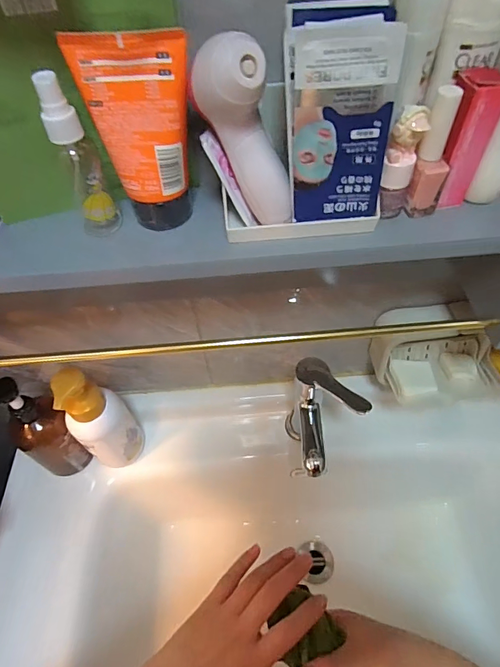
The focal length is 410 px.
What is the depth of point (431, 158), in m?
0.288
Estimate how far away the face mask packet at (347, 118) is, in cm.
27.4
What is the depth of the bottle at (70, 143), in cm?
29.3
